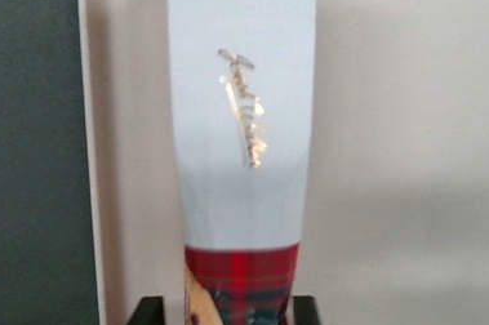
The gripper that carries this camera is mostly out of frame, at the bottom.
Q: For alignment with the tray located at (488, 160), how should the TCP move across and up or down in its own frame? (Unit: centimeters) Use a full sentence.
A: Aligning the claw with the tray located at (488, 160) in the gripper frame takes 12.2 centimeters right and 3.6 centimeters up.
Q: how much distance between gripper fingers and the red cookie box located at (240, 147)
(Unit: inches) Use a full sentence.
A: The gap from the gripper tips to the red cookie box located at (240, 147) is around 2.5 inches.
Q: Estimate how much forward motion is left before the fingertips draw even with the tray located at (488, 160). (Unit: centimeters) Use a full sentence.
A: The gripper's remaining advance to be level with the tray located at (488, 160) is 8.2 centimeters.
